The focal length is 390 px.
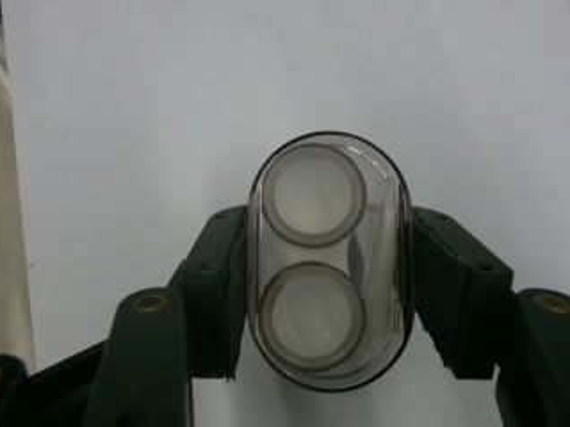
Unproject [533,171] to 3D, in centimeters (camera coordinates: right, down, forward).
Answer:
(8.7, -1.5, 13.3)

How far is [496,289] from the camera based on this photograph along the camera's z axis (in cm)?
6.5

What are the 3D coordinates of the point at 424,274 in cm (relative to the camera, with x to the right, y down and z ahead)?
(2.9, 1.3, 7.9)

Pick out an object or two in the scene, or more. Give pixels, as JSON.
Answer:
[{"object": "clear oval case", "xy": [326, 201]}]

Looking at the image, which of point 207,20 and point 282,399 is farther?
point 207,20

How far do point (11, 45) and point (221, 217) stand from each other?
4.98 inches

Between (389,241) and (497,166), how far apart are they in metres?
0.08

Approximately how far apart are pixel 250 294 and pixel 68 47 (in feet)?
0.42

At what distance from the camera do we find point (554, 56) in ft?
0.47

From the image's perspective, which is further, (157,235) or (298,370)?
(157,235)

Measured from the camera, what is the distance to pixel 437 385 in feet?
0.39

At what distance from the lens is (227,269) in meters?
0.07

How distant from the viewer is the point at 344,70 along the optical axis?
144 mm

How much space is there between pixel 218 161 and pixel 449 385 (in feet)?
0.34

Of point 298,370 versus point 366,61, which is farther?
point 366,61

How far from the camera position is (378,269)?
81mm

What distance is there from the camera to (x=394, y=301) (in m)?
0.08

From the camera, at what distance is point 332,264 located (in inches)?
3.18
